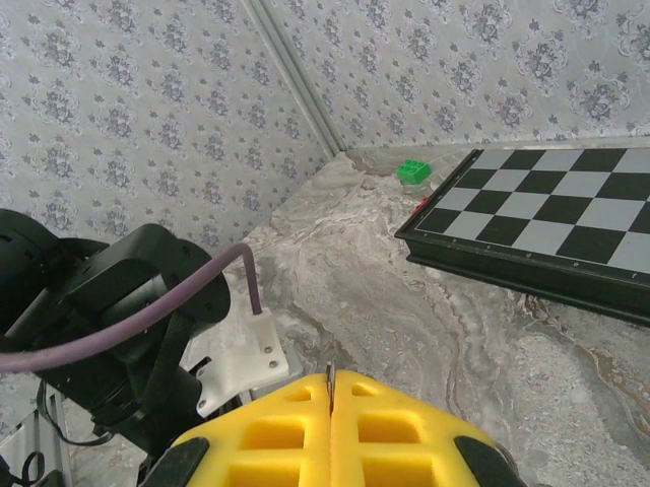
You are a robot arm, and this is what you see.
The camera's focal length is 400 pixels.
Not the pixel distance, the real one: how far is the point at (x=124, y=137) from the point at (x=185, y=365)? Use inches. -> 16.1
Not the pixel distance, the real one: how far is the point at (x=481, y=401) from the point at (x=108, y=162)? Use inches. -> 26.4
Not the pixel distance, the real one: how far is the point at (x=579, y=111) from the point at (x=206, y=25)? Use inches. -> 25.3
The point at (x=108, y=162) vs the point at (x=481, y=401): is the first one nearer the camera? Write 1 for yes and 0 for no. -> 0
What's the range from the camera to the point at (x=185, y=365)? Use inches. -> 21.7
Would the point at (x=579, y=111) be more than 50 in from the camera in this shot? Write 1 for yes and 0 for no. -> 0
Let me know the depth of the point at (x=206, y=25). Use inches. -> 29.0
